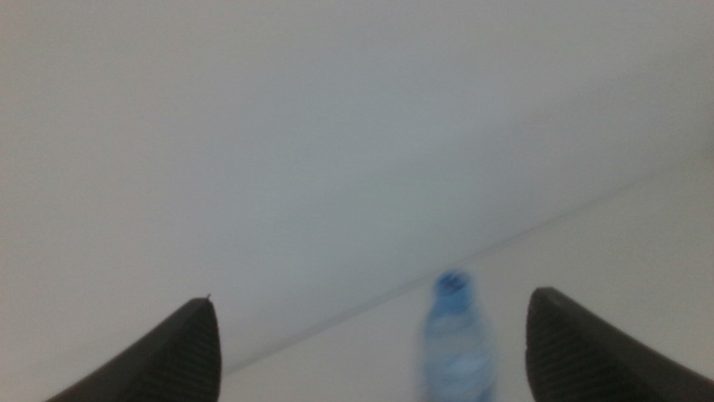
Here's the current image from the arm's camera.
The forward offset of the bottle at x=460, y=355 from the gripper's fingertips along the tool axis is 254 mm.
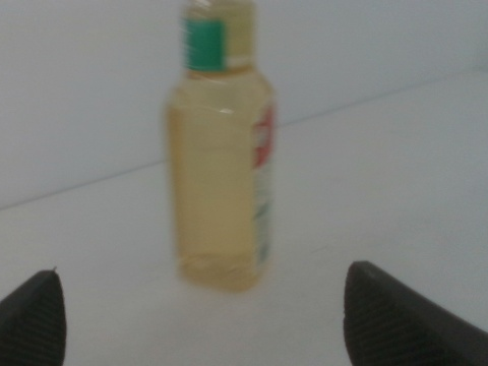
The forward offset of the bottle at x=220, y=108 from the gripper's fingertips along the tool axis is 170 mm.
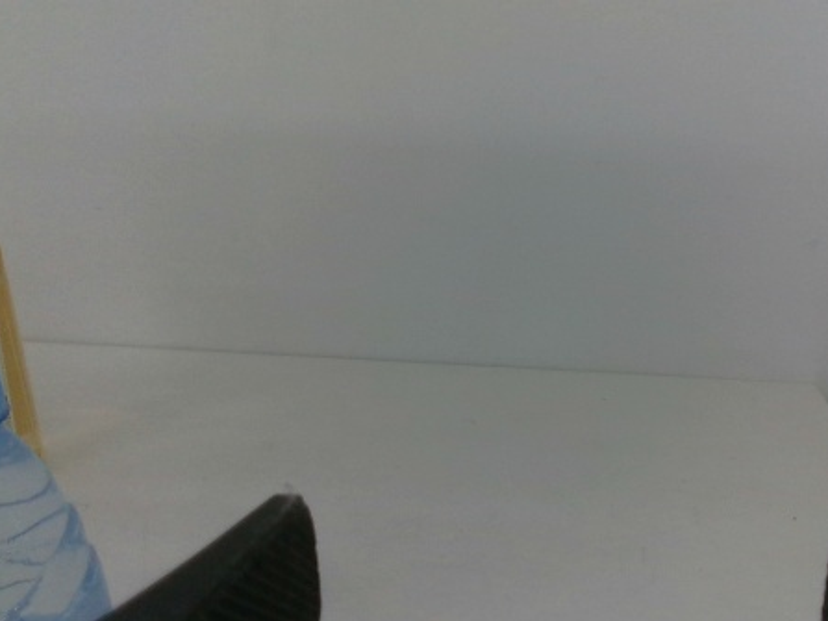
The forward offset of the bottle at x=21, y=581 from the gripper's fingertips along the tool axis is 95 mm.
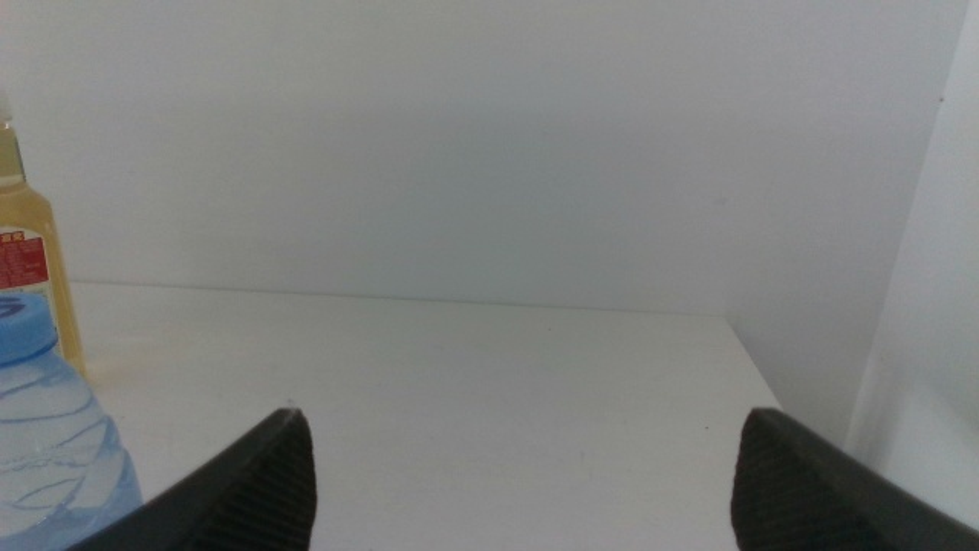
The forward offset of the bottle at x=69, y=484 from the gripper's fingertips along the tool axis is 94 mm.
